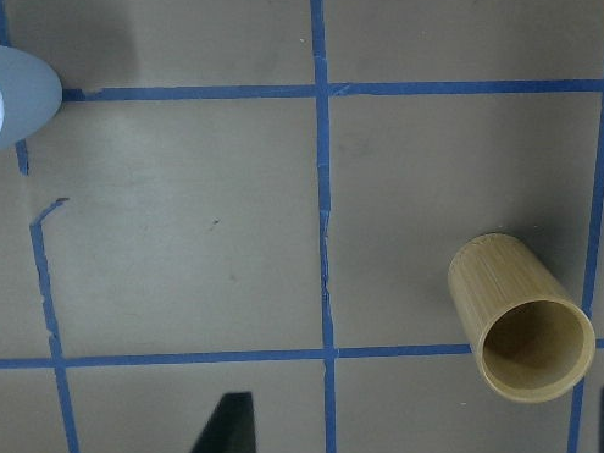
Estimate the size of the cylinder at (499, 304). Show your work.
True span ≈ 14.2 cm
Opposite edges: (457, 254), (569, 388)
Span in pixels = √((569 − 457)² + (388 − 254)²) = 175 px
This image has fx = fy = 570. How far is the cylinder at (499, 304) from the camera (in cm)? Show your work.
Distance = focal length × true span ÷ span in pixels = 570 × 14.2 ÷ 175 = 46.3 cm
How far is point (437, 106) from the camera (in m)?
0.468
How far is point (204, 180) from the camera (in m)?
0.475
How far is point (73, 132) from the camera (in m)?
0.460
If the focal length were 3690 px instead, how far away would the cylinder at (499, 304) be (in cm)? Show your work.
Distance = focal length × true span ÷ span in pixels = 3690 × 14.2 ÷ 175 = 299.4 cm
